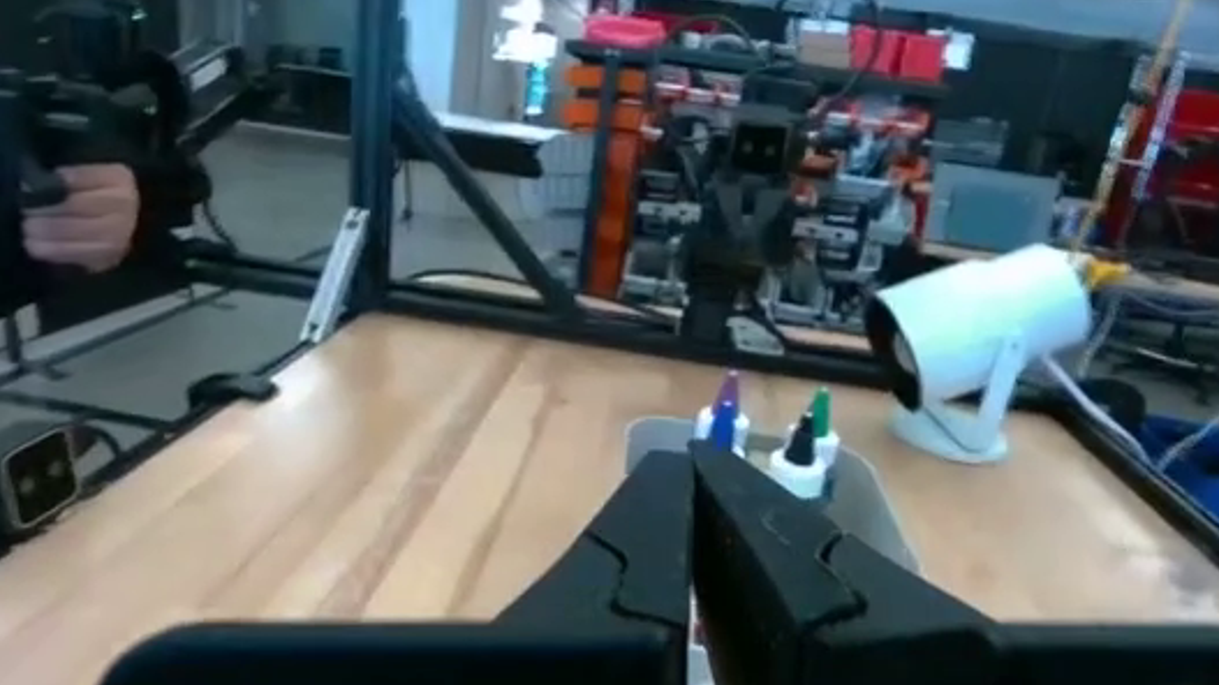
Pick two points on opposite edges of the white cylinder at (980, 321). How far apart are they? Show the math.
True size ≈ 8.2 cm
Edge pixels: (960, 264), (994, 357)
Size in pixels = √((994 − 960)² + (357 − 264)²) = 99 px
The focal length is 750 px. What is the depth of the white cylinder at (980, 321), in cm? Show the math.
Distance = focal length × true size / size in pixels = 750 × 8.2 / 99 = 62.1 cm
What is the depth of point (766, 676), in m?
0.070
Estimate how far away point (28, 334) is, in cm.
243.2
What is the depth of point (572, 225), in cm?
283.6
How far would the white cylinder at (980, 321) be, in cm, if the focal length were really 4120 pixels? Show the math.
Distance = focal length × true size / size in pixels = 4120 × 8.2 / 99 = 341.3 cm
